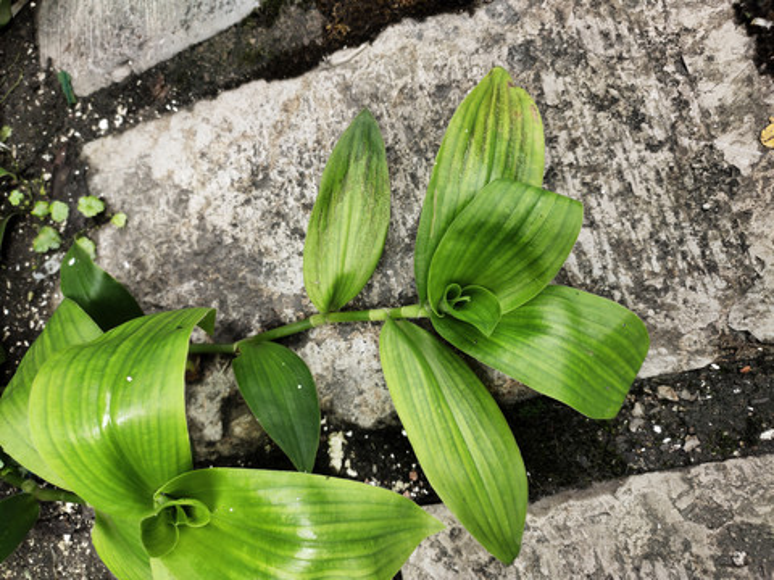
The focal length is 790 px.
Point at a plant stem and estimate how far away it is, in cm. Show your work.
Location: (313, 324)
Edges: (189, 350), (423, 306)
Span in the image = √((423 - 189)² + (350 - 306)²) = 238 px
Real span ≈ 12.7 cm
Depth = focal length · real span / span in the image = 790 · 12.7 / 238 = 42.2 cm
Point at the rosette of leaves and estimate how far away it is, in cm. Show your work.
Location: (497, 311)
Edges: (492, 553), (502, 70)
Span in the image = √((502 - 492)² + (553 - 70)²) = 483 px
Real span ≈ 23.3 cm
Depth = focal length · real span / span in the image = 790 · 23.3 / 483 = 38.1 cm
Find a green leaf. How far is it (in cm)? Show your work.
Location: (457, 437)
Edges: (392, 321), (518, 550)
Span in the image = √((518 - 392)² + (550 - 321)²) = 261 px
Real span ≈ 12.7 cm
Depth = focal length · real span / span in the image = 790 · 12.7 / 261 = 38.4 cm
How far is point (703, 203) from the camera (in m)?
0.412
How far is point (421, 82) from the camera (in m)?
0.448
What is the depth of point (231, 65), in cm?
47.9
